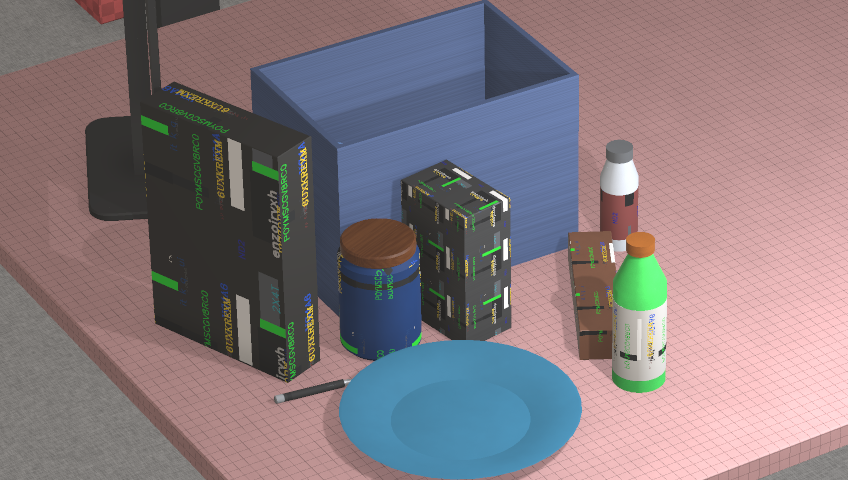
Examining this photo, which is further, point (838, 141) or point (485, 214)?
point (838, 141)

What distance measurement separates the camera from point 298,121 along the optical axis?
164.36 inches

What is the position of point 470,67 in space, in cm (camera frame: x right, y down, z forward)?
(5.3, -19.6, 440.0)

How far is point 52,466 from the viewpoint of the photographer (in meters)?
5.500

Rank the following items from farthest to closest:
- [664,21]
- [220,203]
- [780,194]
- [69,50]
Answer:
[69,50] > [664,21] > [780,194] > [220,203]

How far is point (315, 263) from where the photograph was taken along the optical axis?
13.421ft

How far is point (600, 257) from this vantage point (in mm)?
4250

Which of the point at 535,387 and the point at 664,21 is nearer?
the point at 535,387

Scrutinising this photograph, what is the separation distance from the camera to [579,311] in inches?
163.82

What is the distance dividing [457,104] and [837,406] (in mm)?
621

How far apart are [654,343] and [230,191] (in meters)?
0.472

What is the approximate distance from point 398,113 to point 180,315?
0.375 meters

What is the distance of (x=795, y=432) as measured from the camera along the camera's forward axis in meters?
4.031

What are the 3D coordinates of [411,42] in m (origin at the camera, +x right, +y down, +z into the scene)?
(-0.014, -0.221, 4.340)

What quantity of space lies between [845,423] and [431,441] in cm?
43.3

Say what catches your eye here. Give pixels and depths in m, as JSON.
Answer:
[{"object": "bottle", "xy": [639, 318], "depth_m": 4.046}, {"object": "plate", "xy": [460, 409], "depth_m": 4.070}]

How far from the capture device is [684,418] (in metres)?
4.056

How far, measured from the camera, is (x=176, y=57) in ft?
15.482
